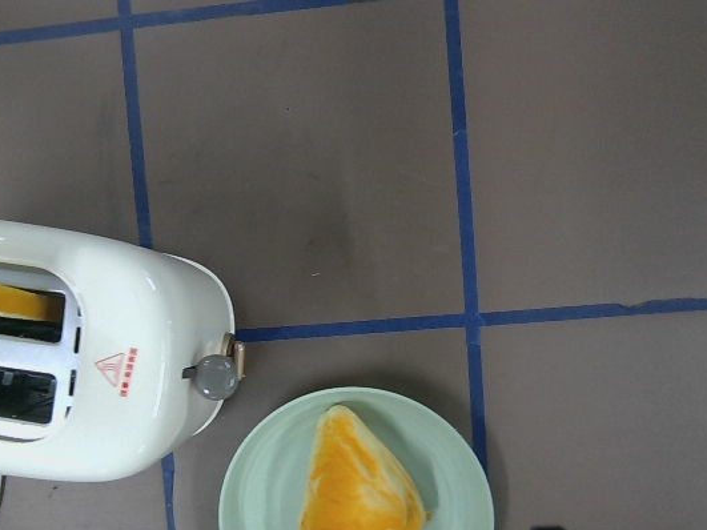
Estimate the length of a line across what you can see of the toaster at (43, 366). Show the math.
True span ≈ 12.9 cm
Edge pixels: (31, 477), (60, 229)
Span in the image = √((60 - 31)² + (477 - 229)²) = 250 px
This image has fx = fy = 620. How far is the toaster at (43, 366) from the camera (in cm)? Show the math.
Depth = focal length × true span / span in the image = 620 × 12.9 / 250 = 32.0 cm
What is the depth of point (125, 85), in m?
0.462
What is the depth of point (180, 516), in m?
0.486
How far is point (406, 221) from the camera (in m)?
0.456
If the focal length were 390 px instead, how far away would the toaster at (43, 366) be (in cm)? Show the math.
Depth = focal length × true span / span in the image = 390 × 12.9 / 250 = 20.1 cm
